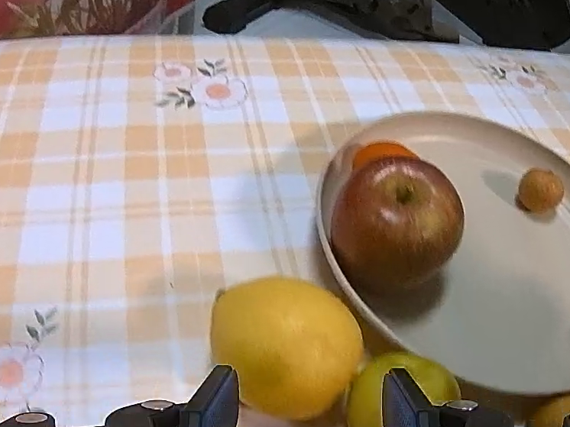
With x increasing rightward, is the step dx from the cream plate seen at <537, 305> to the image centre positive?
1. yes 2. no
2. no
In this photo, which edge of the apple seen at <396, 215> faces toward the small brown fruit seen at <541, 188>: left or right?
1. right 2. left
1. right
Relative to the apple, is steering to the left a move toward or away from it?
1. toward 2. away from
2. away from
